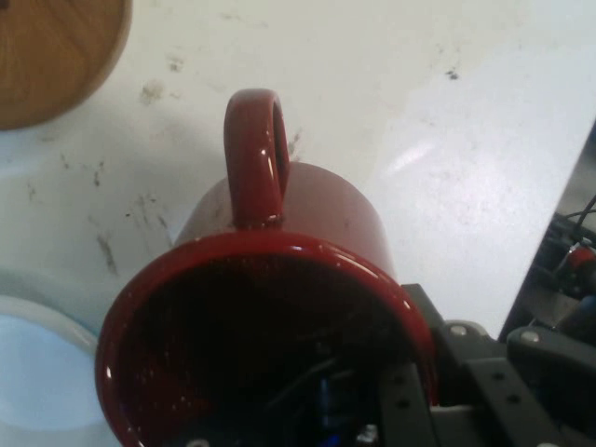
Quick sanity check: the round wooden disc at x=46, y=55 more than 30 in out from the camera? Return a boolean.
false
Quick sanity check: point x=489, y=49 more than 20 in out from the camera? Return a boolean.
false
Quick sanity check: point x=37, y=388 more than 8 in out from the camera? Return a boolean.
true
